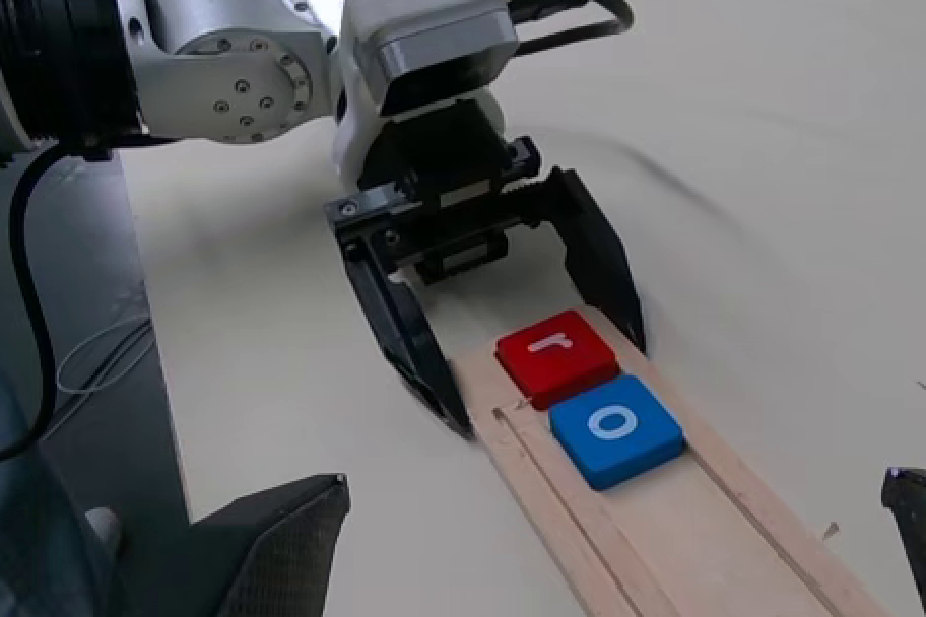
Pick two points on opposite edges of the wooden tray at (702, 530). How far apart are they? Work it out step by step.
Physical size ≈ 6.0 cm
Edges: (585, 605), (768, 489)
Size in pixels = sqrt((768 - 585)^2 + (605 - 489)^2) = 217 px
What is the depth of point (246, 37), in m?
0.277
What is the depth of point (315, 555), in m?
0.091
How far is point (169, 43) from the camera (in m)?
0.278
